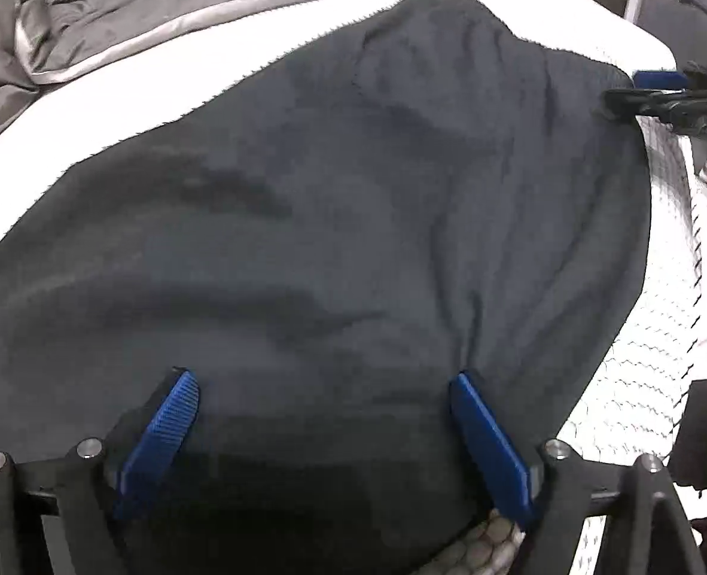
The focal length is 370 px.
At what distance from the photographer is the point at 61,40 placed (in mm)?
363

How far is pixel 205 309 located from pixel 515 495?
0.129 m

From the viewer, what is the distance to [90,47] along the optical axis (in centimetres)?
37.7

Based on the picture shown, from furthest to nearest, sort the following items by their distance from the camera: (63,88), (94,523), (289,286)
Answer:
1. (63,88)
2. (289,286)
3. (94,523)

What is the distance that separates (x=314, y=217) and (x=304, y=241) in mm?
14

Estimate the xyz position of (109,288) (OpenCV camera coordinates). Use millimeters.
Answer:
(-110, 1, 140)

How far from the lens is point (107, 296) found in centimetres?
14.0

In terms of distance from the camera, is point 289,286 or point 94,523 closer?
point 94,523

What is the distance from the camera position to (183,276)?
14.5 centimetres

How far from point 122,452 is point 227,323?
0.253ft

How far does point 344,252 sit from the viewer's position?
0.159 meters

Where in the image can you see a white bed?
[190,94]

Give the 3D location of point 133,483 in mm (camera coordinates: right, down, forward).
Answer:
(-50, 46, 65)

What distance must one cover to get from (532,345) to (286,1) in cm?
54.2

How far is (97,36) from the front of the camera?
374 millimetres

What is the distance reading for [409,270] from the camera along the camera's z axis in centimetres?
15.7

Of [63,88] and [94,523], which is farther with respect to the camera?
[63,88]

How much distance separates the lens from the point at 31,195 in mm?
261
